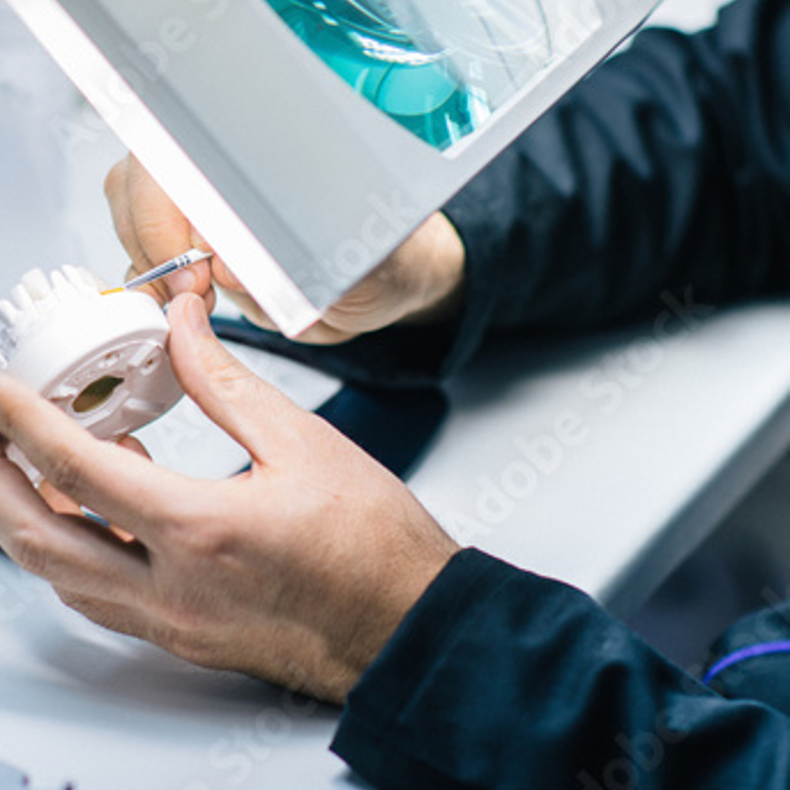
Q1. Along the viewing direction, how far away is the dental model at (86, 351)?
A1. Approximately 73.3 centimetres.

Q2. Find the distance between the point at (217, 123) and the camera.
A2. 67.5 centimetres or so.

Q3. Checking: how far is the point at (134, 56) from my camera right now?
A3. The point at (134, 56) sits about 67.3 centimetres away.

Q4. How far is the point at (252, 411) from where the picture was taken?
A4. Roughly 77.0 centimetres from the viewpoint.

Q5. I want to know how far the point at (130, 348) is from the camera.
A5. Its depth is about 75.1 centimetres.

